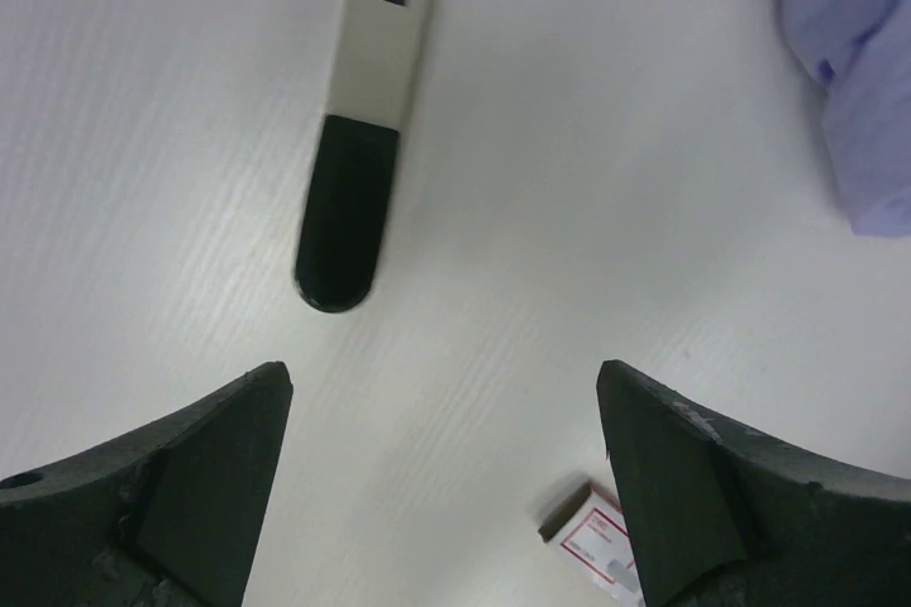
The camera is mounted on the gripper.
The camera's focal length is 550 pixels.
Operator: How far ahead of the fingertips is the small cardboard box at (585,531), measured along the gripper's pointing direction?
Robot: Approximately 0.006 m.
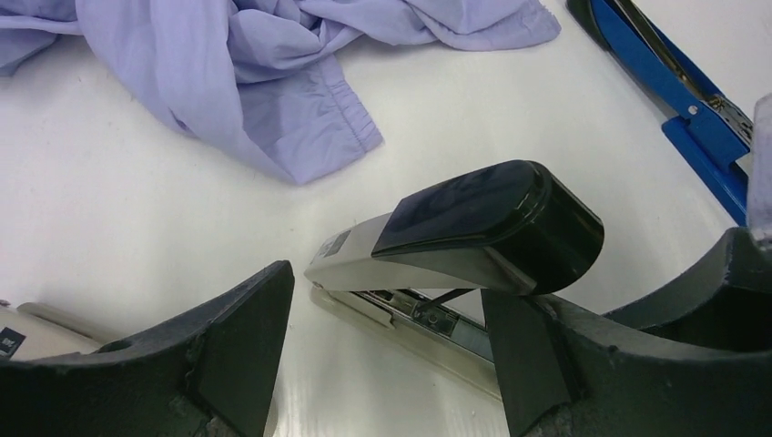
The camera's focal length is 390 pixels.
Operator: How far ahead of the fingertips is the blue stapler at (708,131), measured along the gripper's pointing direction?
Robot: Approximately 0.125 m.
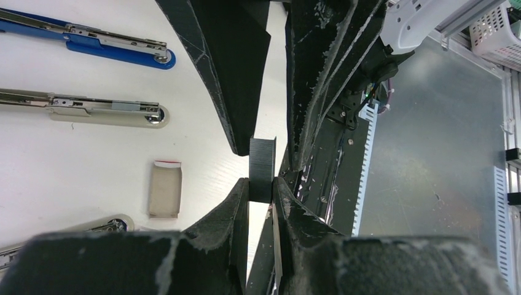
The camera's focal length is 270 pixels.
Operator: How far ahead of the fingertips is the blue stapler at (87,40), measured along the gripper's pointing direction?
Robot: Approximately 0.285 m.
